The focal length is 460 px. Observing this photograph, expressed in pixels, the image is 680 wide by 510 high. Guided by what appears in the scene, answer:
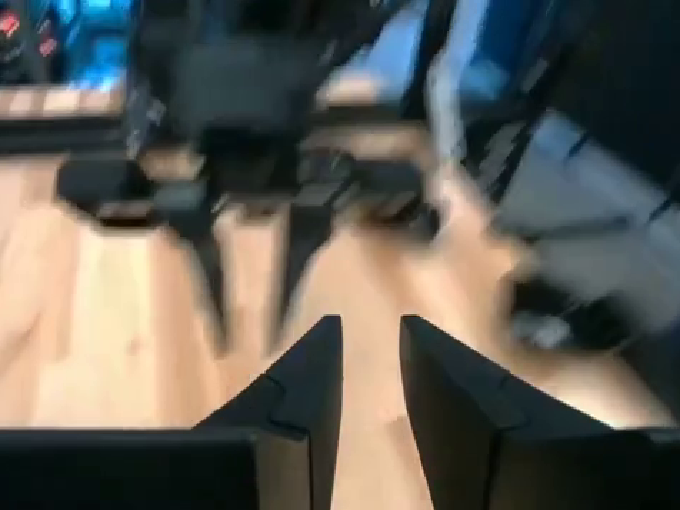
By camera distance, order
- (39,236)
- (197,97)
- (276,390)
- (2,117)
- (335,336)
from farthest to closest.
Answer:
(2,117) > (39,236) > (197,97) > (335,336) > (276,390)

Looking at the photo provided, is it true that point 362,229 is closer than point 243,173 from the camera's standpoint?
No

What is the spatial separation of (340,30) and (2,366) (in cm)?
36.8

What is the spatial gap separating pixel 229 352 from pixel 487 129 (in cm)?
59.0

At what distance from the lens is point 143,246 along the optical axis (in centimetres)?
48.5

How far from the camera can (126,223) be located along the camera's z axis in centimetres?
27.1

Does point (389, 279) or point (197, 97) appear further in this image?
point (389, 279)

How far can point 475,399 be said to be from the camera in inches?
2.61

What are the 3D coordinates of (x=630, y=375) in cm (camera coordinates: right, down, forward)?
(27.6, 11.4, 44.0)

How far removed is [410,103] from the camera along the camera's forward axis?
0.724 m

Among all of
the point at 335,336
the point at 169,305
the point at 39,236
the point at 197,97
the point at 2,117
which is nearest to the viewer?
the point at 335,336

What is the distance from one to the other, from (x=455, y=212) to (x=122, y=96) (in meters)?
0.523

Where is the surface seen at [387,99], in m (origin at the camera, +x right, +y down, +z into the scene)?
(0.080, -0.262, 0.781)

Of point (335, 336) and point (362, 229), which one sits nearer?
point (335, 336)

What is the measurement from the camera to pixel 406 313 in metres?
0.465

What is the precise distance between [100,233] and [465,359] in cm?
49.7

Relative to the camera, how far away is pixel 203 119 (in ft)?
0.662

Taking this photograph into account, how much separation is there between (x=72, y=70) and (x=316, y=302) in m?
2.324

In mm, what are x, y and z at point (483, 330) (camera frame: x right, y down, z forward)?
(142, 75, 460)

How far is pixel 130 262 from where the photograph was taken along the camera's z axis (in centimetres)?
46.7

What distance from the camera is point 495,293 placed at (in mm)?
501

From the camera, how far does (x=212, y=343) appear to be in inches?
16.08

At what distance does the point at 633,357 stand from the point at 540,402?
44.7cm
